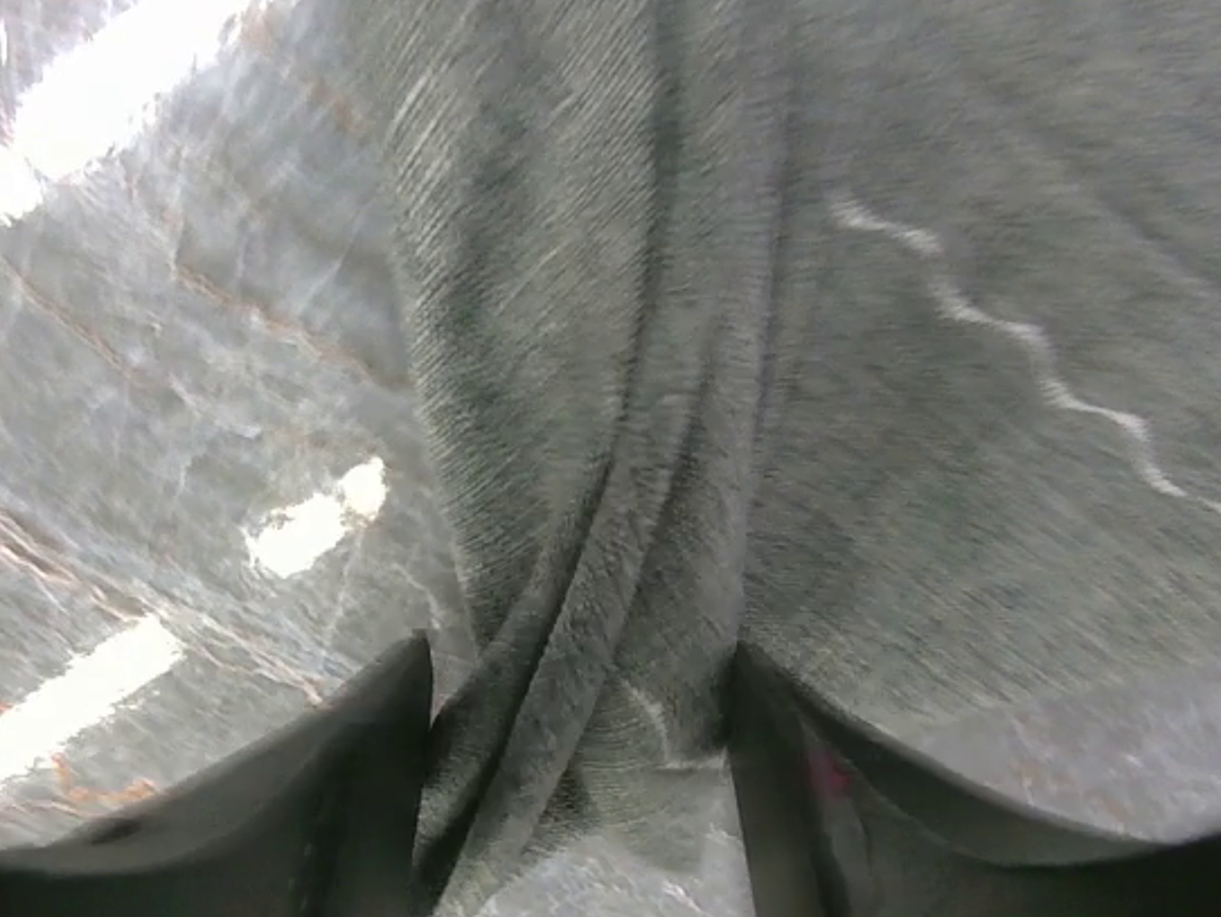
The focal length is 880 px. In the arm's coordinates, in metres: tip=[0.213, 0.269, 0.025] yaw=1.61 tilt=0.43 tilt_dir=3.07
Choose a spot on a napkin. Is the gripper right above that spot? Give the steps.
Napkin: at (593, 444)
Spot straight below the gripper: (577, 659)
Gap right in the image ~ 0.003 m
Gap up in the image ~ 0.037 m
Image right, in the arm's axes = (cos(yaw), sin(yaw)) = (cos(1.61), sin(1.61)) = (-0.039, 0.999)
Image up, in the arm's axes = (-sin(yaw), cos(yaw)) = (-0.999, -0.039)
Move = gap right * image right + gap up * image up = 0.003 * (-0.039, 0.999) + 0.037 * (-0.999, -0.039) = (-0.037, 0.002) m
New position = tip + move = (0.213, 0.269) + (-0.037, 0.002) = (0.176, 0.271) m
Length of the move = sqrt((-0.037)**2 + 0.002**2) = 0.037 m
Lined up (within 0.02 m)? 0.037 >= 0.02, so no
